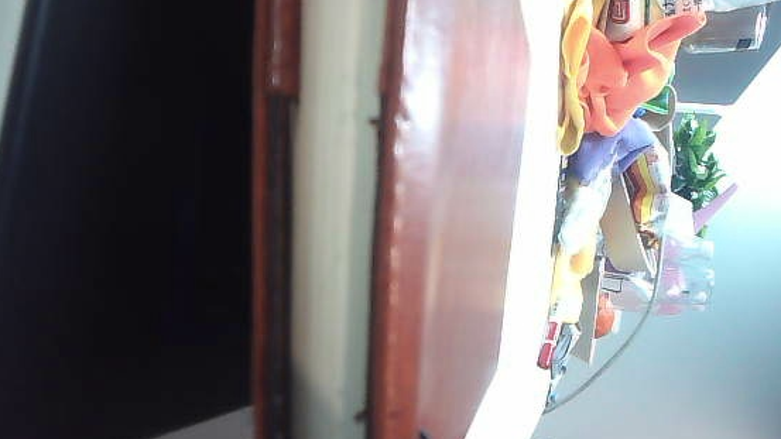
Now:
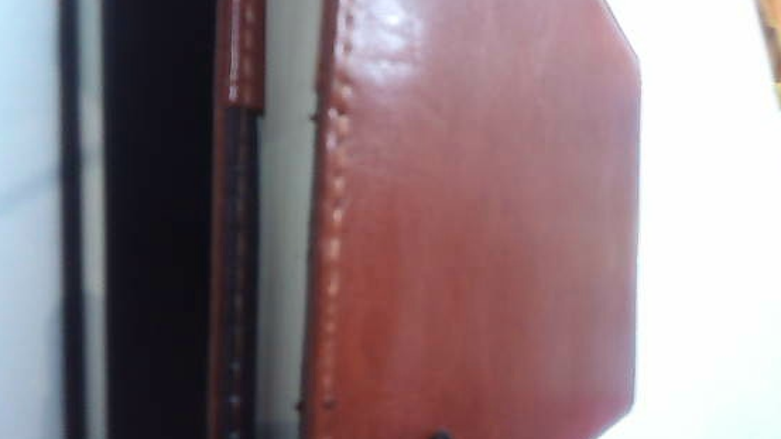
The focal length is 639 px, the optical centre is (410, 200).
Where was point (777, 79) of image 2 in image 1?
[560, 124]
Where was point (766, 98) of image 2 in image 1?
[552, 137]
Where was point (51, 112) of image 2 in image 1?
out of view
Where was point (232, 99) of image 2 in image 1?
moved
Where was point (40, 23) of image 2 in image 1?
out of view
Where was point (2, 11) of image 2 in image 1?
out of view
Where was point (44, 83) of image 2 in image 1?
out of view
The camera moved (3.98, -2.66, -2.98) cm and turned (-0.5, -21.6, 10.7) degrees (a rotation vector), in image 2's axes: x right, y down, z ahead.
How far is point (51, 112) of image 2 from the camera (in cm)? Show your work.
Match in image 1: out of view, so can't triangulate
Depth by eye: about 13.3 cm
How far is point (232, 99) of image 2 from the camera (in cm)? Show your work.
Match in image 1: it moved, so can't triangulate
Depth by eye: about 8.5 cm
